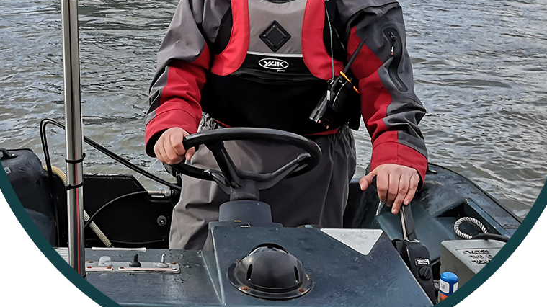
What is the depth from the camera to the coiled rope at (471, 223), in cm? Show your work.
Edges: (453, 229), (487, 229)
Real span parallel to the image plane ≈ 10.2 cm
Span in pixels = 487 − 453 = 34 px
Focal length ≈ 750 px
Depth = focal length × real span / span in pixels = 750 × 10.2 / 34 = 225.0 cm
